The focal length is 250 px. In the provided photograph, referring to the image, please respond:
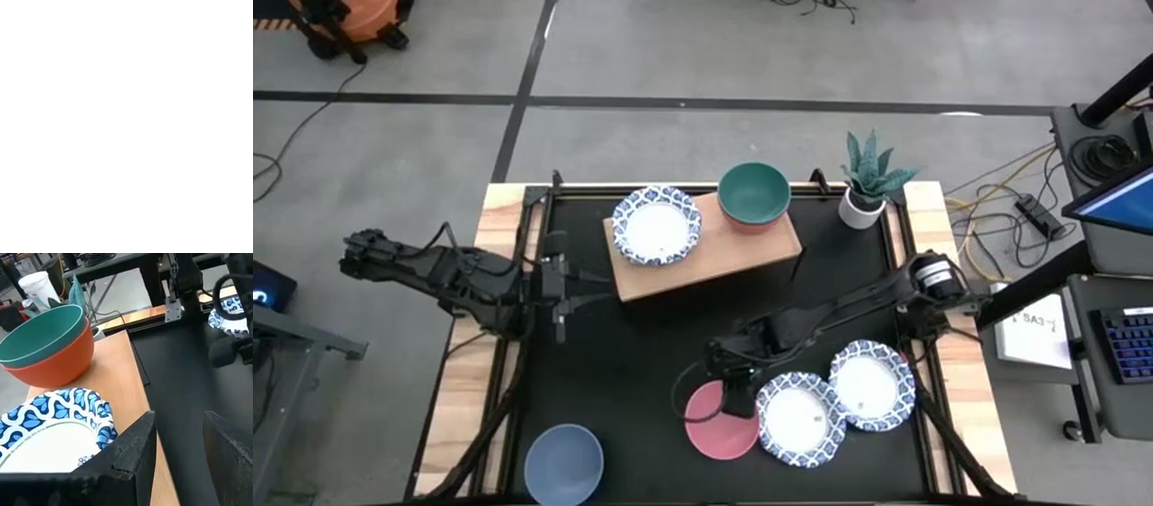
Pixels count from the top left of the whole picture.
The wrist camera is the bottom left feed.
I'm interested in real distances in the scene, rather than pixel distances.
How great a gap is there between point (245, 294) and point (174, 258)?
0.375 meters

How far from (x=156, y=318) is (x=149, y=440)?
2.499 feet

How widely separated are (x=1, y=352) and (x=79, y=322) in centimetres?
13.9

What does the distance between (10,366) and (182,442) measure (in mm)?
296

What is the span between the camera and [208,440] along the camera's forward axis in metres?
0.092

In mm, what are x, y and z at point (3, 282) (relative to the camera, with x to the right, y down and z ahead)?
(-2352, -1875, 5124)

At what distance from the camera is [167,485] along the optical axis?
22.9 cm

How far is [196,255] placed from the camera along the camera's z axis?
39.29 inches

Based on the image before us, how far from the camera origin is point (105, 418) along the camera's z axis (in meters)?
0.250

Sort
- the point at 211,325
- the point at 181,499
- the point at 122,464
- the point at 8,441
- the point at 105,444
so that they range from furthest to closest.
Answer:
the point at 211,325
the point at 181,499
the point at 8,441
the point at 105,444
the point at 122,464

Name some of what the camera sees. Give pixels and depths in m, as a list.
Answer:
- red bowl (59,364): 0.379 m

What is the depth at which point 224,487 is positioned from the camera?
78mm

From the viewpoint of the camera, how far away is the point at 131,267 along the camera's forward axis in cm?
108.8

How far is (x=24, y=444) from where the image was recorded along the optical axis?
1.070 feet

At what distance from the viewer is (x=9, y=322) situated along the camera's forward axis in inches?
160.56

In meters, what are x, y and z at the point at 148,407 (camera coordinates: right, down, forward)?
(0.029, 0.035, 0.315)

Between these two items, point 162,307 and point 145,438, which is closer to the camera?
point 145,438

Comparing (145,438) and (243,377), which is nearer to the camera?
(145,438)
